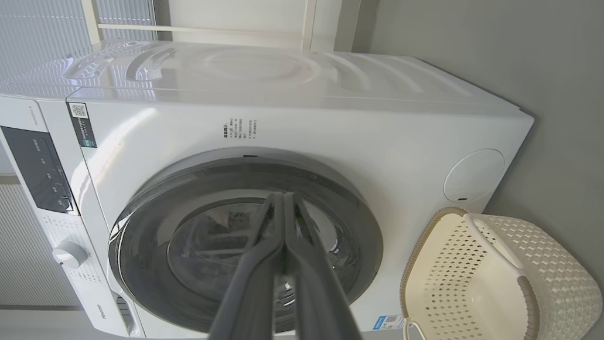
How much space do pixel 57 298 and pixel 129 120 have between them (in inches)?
72.52

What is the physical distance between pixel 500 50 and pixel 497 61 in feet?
0.058

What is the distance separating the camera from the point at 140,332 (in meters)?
0.592

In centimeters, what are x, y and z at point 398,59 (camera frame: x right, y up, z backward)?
(22.2, 25.4, -66.0)

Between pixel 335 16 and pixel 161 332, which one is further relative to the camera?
pixel 335 16

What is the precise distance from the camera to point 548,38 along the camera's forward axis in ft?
1.372

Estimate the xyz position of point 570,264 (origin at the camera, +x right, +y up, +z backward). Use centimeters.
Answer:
(32.5, -11.5, -36.6)

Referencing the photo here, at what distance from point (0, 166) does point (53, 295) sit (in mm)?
854

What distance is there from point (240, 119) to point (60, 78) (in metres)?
0.271

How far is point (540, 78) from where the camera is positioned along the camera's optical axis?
0.435m

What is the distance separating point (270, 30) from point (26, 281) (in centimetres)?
183.2

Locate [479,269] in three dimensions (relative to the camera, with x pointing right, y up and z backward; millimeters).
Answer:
(327, -184, -560)

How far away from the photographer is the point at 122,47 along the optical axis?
20.85 inches

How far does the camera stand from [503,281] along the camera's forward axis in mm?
531

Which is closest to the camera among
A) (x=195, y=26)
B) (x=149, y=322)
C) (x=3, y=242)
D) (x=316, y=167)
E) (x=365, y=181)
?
(x=316, y=167)

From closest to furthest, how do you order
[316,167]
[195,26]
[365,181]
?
[316,167]
[365,181]
[195,26]

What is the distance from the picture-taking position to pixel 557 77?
0.411 metres

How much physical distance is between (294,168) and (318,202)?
7.2 cm

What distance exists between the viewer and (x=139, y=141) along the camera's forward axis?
360mm

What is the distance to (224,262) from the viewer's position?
1.765ft

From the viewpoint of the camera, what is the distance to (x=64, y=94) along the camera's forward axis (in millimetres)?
322
